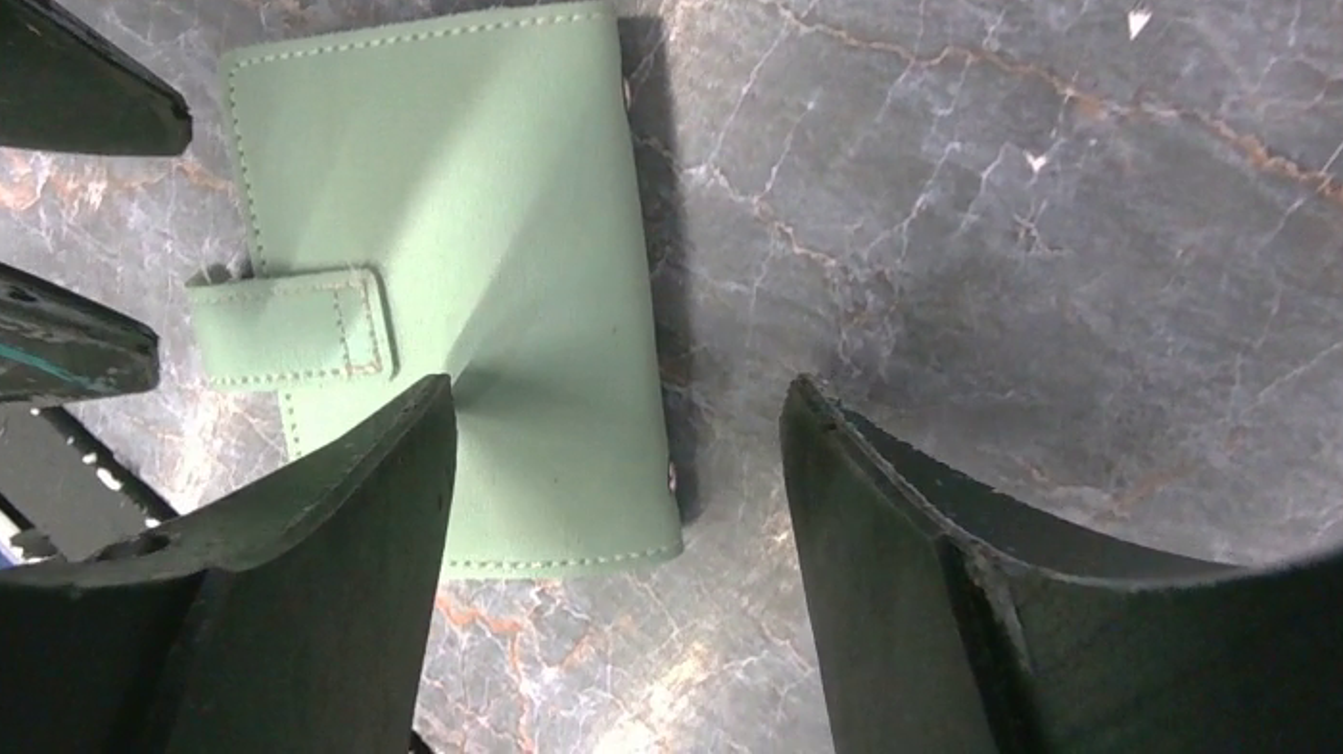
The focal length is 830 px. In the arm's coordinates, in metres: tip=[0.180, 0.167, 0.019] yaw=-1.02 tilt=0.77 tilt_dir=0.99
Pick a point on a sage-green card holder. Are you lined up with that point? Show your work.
Sage-green card holder: at (436, 177)
Going straight down, the gripper lands at: (618, 389)
Offset right in the image ~ -0.030 m
Offset up in the image ~ 0.037 m
Image right, in the arm's axes = (cos(yaw), sin(yaw)) = (cos(-1.02), sin(-1.02)) = (0.523, -0.852)
Image up, in the arm's axes = (-sin(yaw), cos(yaw)) = (0.852, 0.523)
Move = offset right * image right + offset up * image up = -0.030 * (0.523, -0.852) + 0.037 * (0.852, 0.523) = (0.016, 0.045) m
New position = tip + move = (0.180, 0.167) + (0.016, 0.045) = (0.196, 0.212) m
Distance to move = sqrt(0.016**2 + 0.045**2) = 0.048 m
Lined up (within 0.02 m)? 0.048 >= 0.02, so no
